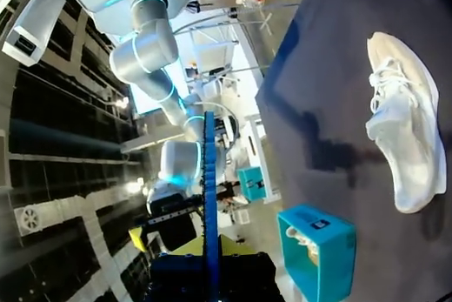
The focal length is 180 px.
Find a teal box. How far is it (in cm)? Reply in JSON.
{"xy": [250, 177], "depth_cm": 163.8}
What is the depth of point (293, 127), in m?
0.692
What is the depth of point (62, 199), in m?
3.304
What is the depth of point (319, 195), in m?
0.595
